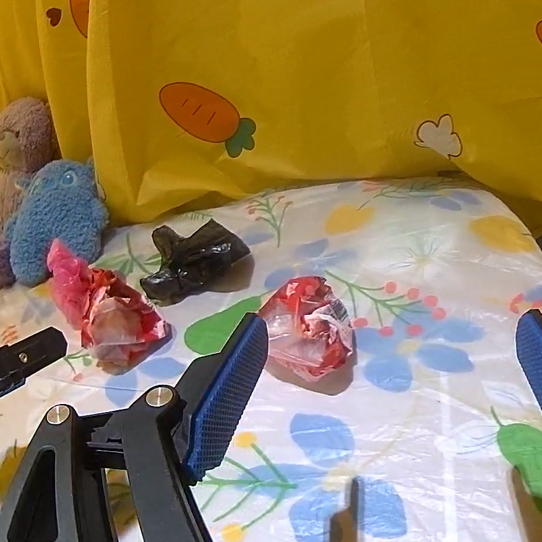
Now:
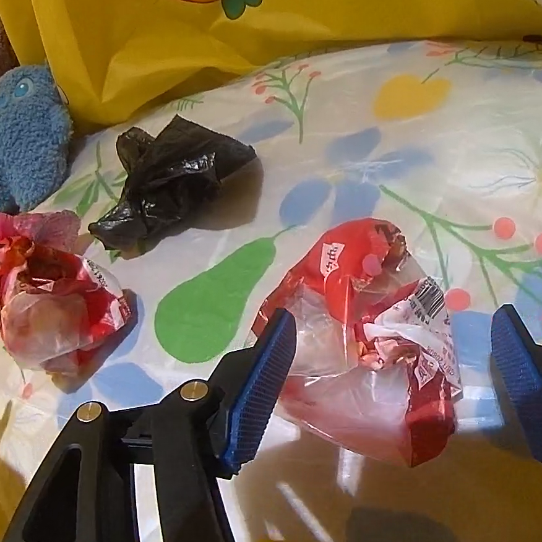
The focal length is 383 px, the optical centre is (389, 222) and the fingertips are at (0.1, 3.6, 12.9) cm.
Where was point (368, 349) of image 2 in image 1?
[306, 328]
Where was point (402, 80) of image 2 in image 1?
[345, 208]
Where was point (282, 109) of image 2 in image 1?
[266, 226]
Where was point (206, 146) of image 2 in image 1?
[226, 239]
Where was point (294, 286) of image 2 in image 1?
[273, 302]
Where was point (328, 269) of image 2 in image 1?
[289, 293]
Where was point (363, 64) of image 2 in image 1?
[321, 197]
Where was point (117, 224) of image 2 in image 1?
[161, 281]
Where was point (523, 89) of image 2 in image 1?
[420, 211]
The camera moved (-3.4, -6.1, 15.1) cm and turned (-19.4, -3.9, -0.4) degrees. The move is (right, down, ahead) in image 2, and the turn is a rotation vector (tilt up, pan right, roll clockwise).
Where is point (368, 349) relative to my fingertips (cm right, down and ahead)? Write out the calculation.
Same point in image 1: (306, 328)
Lens distortion: small
With the camera's turn undone = (306, 328) rotated by (19.4, 3.9, 0.4) degrees = (335, 195)
Disparity in y = 195 − 349 = -154 px
Pixels from centre = 195 − 222 = -27 px
Depth = (focal length × move down − pixels from centre × move ahead) / disparity = (383 × (-6.1) − (-27) × 15.1) / (-154) = (-2336.3 − (-407.7)) / (-154) = -1928.6 / (-154) = 12.5 cm
Right of the camera ≈ -0.7 cm
Down from the camera ≈ 4.3 cm
From the fingertips = (right, down, depth) − fingertips = (-0.7, 4.3, 12.5) − (0.1, 3.6, 12.9) = (-0.8, 0.7, -0.4) cm
Between the fingers? yes
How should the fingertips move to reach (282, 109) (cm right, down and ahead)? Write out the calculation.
Same point in image 1: (266, 226)
Lens distortion: too large to triangulate
Depth ≈ 31.0 cm
Right of the camera ≈ -9.2 cm
Down from the camera ≈ -9.7 cm
From the fingertips = (right, down, depth) − fingertips = (-9.2, -9.7, 31.0) − (0.1, 3.6, 12.9) = (-9.3, -13.3, 18.1) cm
Between the fingers? no
